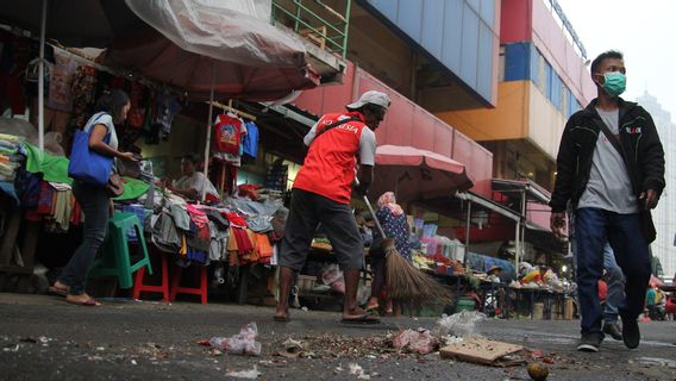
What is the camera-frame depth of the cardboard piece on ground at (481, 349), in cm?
290.8
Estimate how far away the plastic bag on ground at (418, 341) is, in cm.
317.0
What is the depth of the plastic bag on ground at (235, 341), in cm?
265.0
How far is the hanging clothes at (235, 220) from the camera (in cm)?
713.7
